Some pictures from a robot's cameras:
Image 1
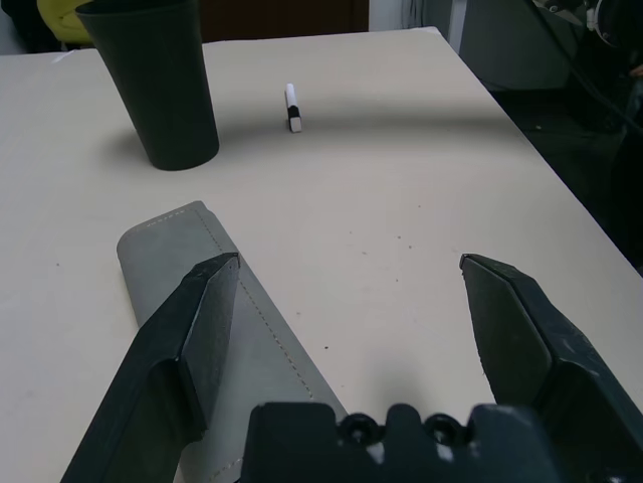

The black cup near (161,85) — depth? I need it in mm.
approx. 274mm
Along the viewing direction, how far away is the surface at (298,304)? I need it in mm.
approx. 206mm
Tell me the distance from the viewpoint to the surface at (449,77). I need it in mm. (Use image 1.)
approx. 439mm
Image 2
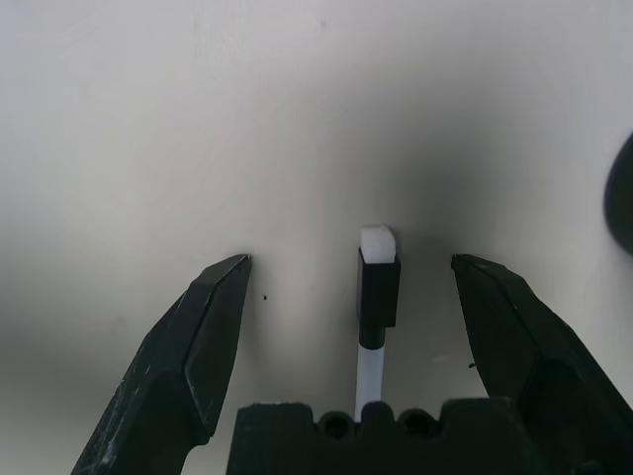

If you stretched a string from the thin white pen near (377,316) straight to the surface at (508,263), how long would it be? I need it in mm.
approx. 47mm
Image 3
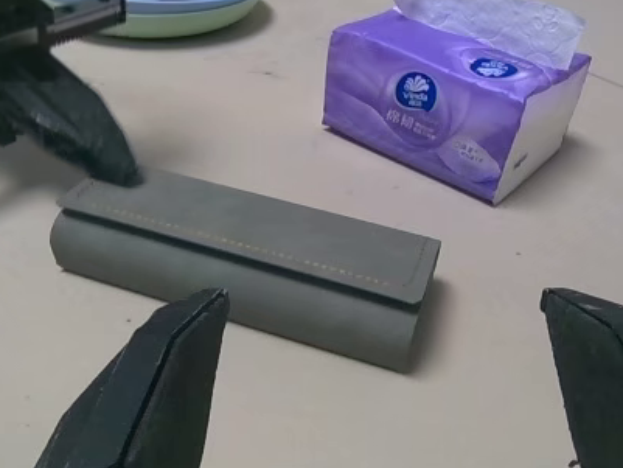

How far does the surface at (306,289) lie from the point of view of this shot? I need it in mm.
approx. 232mm
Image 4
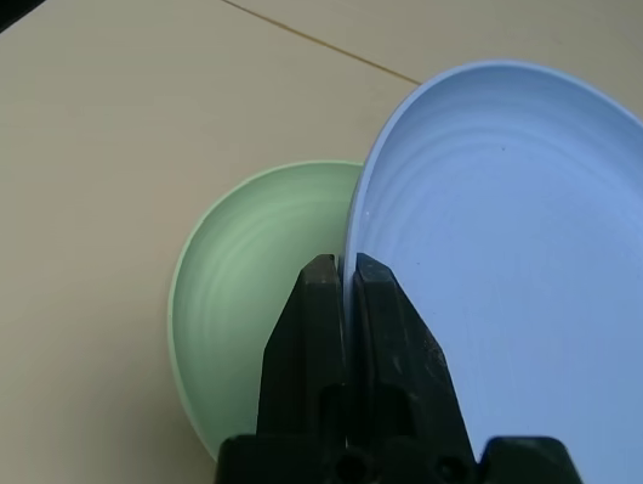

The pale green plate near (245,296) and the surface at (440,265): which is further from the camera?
the pale green plate near (245,296)
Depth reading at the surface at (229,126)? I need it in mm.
approx. 307mm
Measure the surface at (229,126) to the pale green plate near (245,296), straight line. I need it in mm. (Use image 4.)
approx. 127mm
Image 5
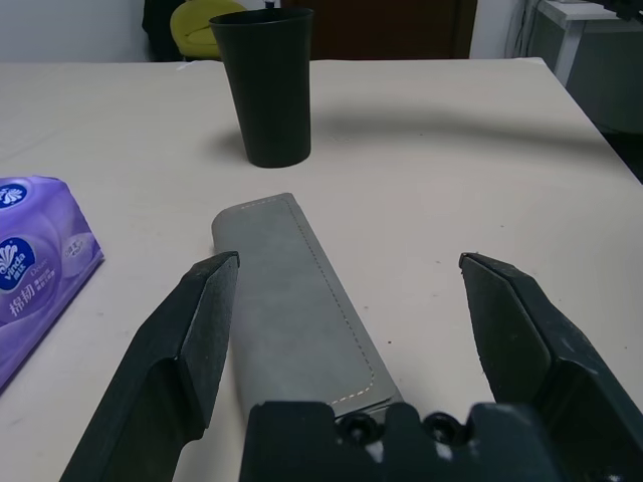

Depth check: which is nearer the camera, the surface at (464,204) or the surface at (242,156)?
the surface at (464,204)
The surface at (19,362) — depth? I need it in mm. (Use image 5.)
approx. 186mm
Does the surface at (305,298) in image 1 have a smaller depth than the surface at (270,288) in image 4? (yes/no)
yes
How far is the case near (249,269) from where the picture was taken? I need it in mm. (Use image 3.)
approx. 238mm
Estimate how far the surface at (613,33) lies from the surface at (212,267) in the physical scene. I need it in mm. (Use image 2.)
approx. 122mm
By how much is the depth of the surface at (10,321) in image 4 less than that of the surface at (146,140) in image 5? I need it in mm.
219mm
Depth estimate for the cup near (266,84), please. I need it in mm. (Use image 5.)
approx. 302mm
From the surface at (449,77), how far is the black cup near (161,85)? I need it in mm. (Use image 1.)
approx. 311mm
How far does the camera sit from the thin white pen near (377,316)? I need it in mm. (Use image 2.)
approx. 122mm
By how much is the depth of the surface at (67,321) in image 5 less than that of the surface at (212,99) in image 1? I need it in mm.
224mm
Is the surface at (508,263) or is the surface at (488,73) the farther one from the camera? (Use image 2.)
the surface at (508,263)
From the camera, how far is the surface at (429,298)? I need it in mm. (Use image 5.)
approx. 212mm
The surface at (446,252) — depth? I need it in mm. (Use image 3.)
approx. 290mm
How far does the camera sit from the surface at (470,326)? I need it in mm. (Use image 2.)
approx. 111mm
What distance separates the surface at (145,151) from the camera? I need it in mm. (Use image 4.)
approx. 275mm
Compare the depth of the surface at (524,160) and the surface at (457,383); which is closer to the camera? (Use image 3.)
the surface at (457,383)
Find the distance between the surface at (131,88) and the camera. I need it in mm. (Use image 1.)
approx. 275mm
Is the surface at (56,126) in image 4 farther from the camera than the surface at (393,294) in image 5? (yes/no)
yes
